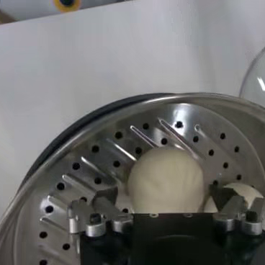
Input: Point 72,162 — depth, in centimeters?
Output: 22.0 cm
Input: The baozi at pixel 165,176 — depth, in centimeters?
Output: 23.4 cm
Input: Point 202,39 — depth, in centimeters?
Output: 39.3 cm
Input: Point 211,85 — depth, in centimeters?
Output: 40.4 cm
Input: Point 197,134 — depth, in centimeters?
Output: 24.5 cm
